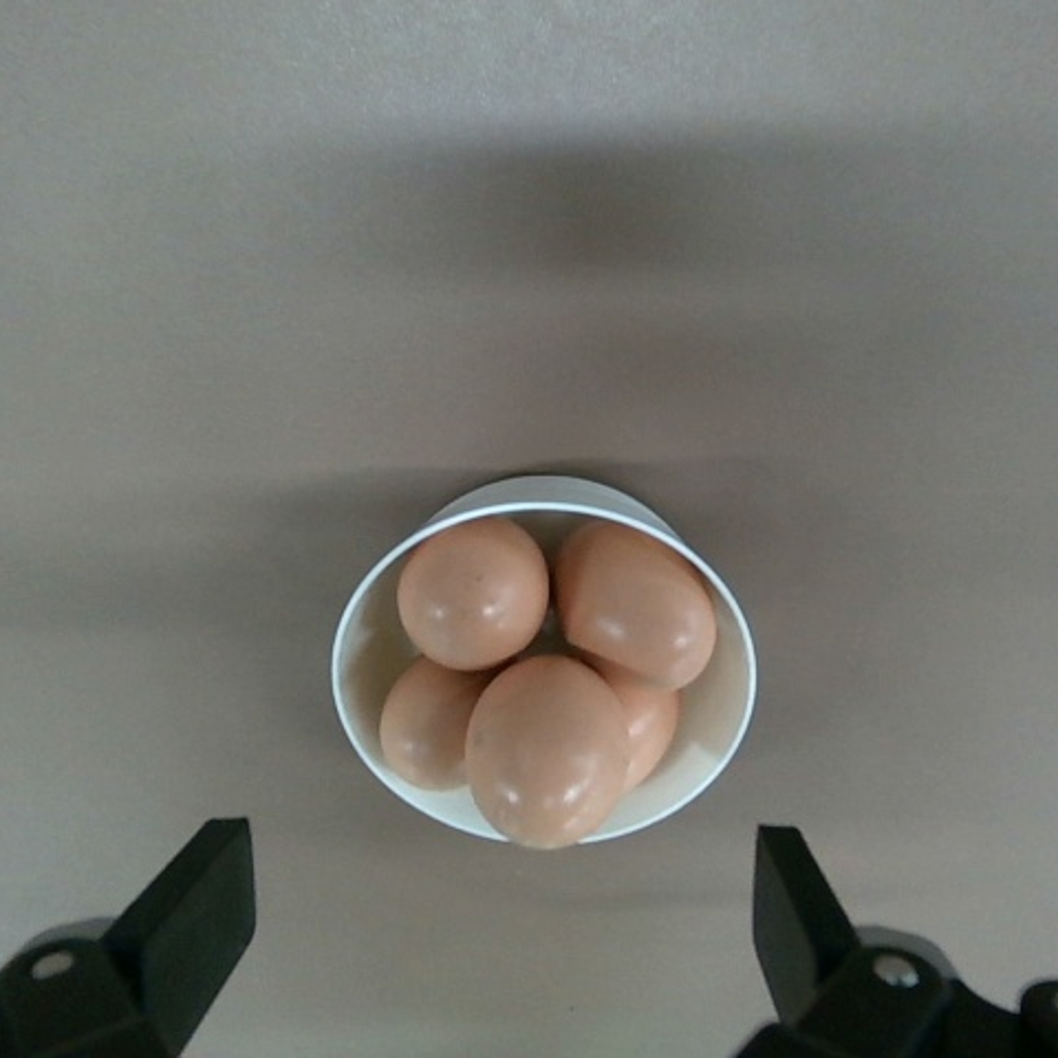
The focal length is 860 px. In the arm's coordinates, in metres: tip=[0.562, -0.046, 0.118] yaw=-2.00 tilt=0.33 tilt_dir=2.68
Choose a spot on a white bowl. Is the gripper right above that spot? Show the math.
White bowl: at (373, 651)
Going straight down, the gripper lands at: (524, 655)
Gap right in the image ≈ -0.048 m
Gap up in the image ≈ -0.016 m
Image right, in the arm's axes = (cos(yaw), sin(yaw)) = (cos(-2.00), sin(-2.00)) = (-0.416, -0.909)
Image up, in the arm's axes = (-sin(yaw), cos(yaw)) = (0.909, -0.416)
Move = gap right × image right + gap up × image up = -0.048 × (-0.416, -0.909) + (-0.016) × (0.909, -0.416) = (0.005, 0.050) m
New position = tip + move = (0.562, -0.046) + (0.005, 0.050) = (0.567, 0.004) m
Distance to move = √(0.005² + 0.050²) = 0.050 m
Lined up (within 0.02 m)? 0.050 ≥ 0.02, so no
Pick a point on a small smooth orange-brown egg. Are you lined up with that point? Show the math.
Small smooth orange-brown egg: at (470, 594)
Going straight down, the gripper lands at: (524, 655)
Gap right in the image ≈ -0.014 m
Gap up in the image ≈ 0.016 m
Image right, in the arm's axes = (cos(yaw), sin(yaw)) = (cos(-2.00), sin(-2.00)) = (-0.416, -0.909)
Image up, in the arm's axes = (-sin(yaw), cos(yaw)) = (0.909, -0.416)
Move = gap right × image right + gap up × image up = -0.014 × (-0.416, -0.909) + 0.016 × (0.909, -0.416) = (0.020, 0.006) m
New position = tip + move = (0.562, -0.046) + (0.020, 0.006) = (0.582, -0.040) m
Distance to move = √(0.020² + 0.006²) = 0.021 m
Lined up (within 0.02 m)? 0.021 ≥ 0.02, so no
